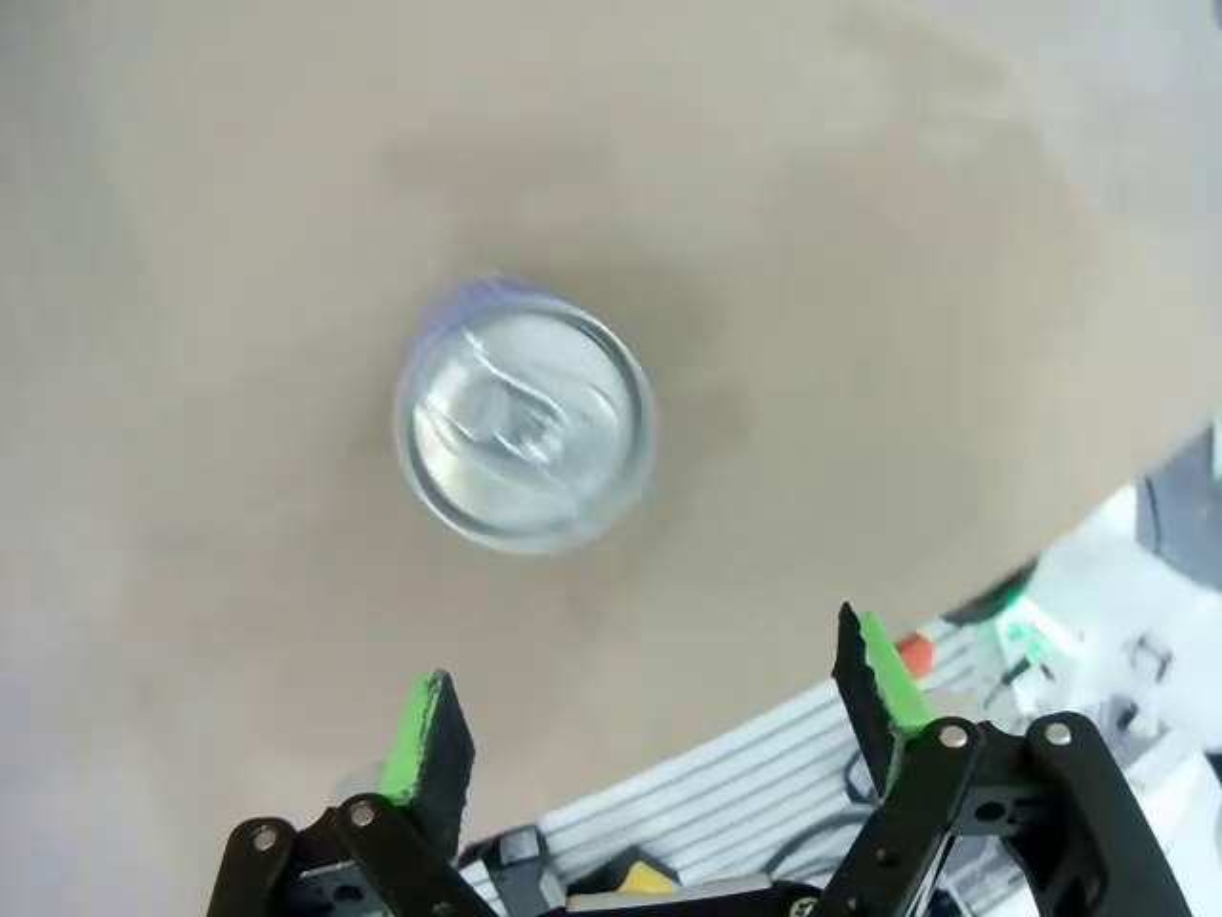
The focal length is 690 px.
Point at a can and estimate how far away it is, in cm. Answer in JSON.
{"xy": [524, 402], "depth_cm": 13.9}
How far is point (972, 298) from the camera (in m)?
0.308
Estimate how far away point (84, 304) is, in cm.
21.3
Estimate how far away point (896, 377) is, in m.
0.310
